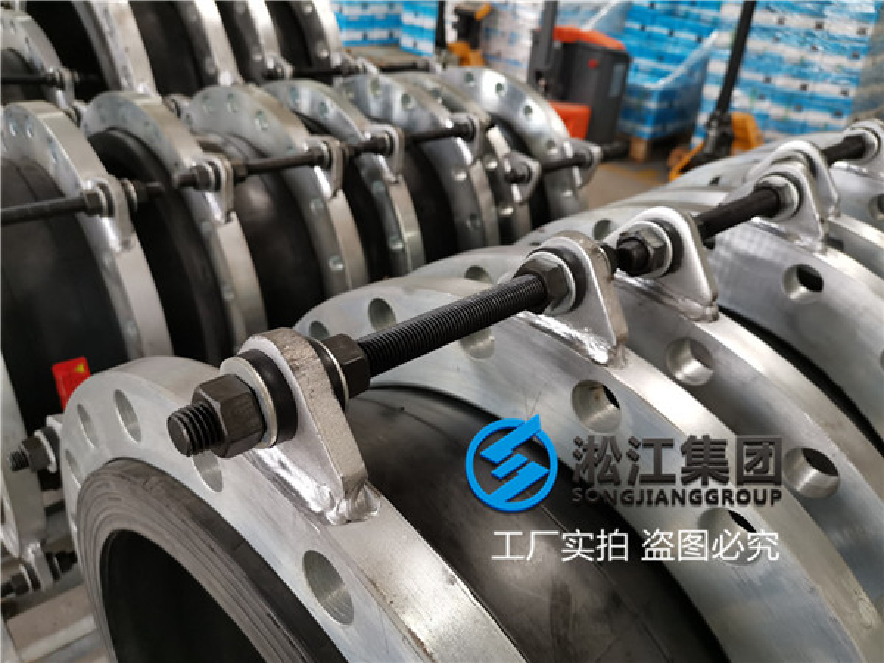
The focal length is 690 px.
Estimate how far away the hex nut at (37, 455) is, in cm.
64.3
